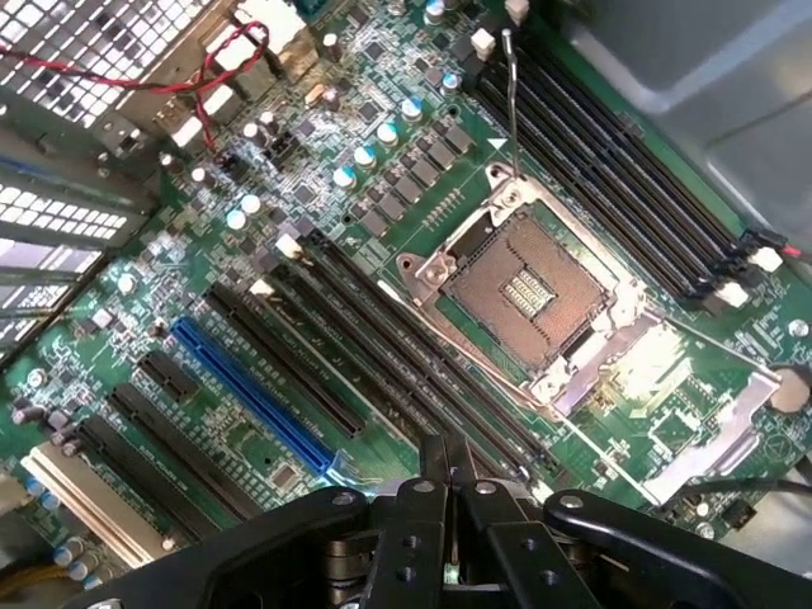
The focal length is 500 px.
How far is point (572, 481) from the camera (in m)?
0.224
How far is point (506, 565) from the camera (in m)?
0.079
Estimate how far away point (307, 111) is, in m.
0.219
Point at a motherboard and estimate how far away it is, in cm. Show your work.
Pixel: (348, 286)
Edges: (84, 295), (777, 255)
Apparent size = √((777 − 84)² + (295 − 255)²) = 694 px
Actual size ≈ 29.8 cm
Distance = focal length × actual size ÷ apparent size = 500 × 29.8 ÷ 694 = 21.5 cm
